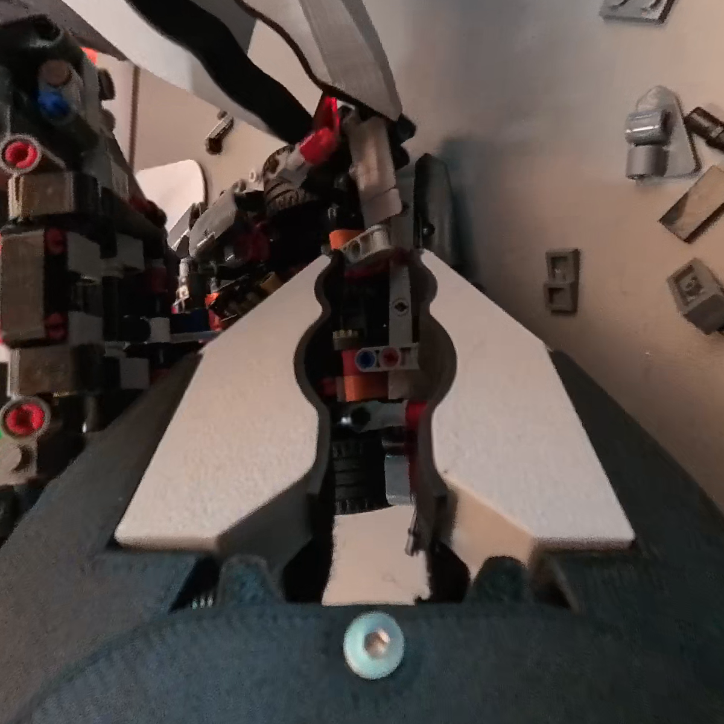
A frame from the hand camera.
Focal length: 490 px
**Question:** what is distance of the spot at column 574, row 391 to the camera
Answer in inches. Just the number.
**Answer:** 3.4

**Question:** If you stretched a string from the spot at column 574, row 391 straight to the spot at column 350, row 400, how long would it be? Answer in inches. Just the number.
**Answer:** 2.7

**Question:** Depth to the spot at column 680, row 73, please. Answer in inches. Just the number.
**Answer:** 4.1

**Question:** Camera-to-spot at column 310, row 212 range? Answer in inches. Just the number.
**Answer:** 6.2

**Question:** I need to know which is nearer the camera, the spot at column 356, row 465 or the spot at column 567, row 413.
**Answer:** spot at column 567, row 413

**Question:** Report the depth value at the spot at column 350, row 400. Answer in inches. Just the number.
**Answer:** 5.5

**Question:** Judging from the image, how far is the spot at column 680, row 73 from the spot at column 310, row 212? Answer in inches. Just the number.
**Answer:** 4.2

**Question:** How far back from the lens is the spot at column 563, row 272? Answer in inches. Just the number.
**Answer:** 5.2

